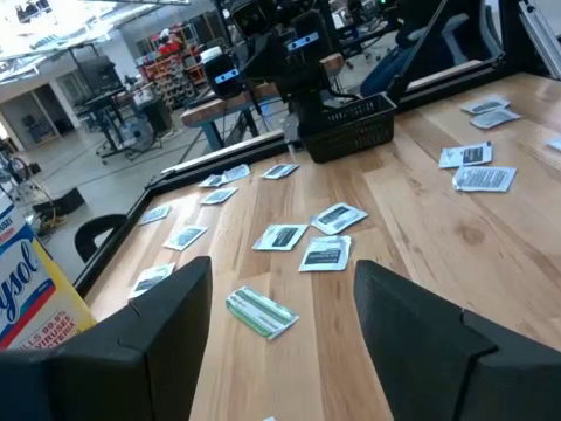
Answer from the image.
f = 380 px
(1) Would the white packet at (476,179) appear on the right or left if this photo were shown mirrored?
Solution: left
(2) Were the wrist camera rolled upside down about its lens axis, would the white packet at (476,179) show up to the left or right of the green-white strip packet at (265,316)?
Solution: left
